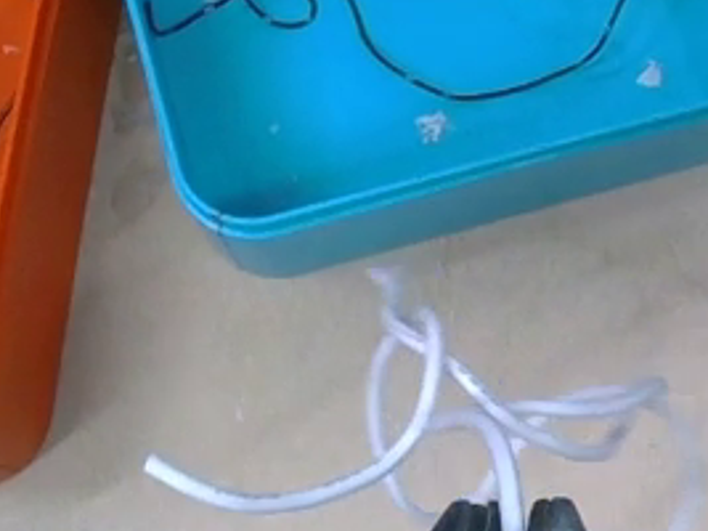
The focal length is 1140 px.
Operator: Give me the range from the camera to point x=568, y=6.
Robot: Approximately 0.369 m.
Operator: I'd like the distance from the camera to point x=468, y=341.
Robot: Approximately 0.350 m.
Operator: From where this photo was taken, how far away is point x=391, y=327?
Robot: Approximately 0.352 m.
Operator: What is the depth value of point x=351, y=70?
Robot: Approximately 0.367 m.
Operator: How far apart are point x=351, y=70 and point x=247, y=9 in real space, point to point?
Robot: Approximately 0.037 m.
Operator: Report the depth value at point x=247, y=9.
Robot: Approximately 0.372 m.
Operator: Quick one: depth of point x=560, y=118?
Robot: Approximately 0.362 m.
